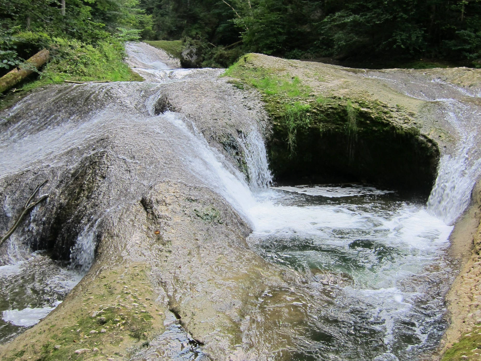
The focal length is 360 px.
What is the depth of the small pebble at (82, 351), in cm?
262.5
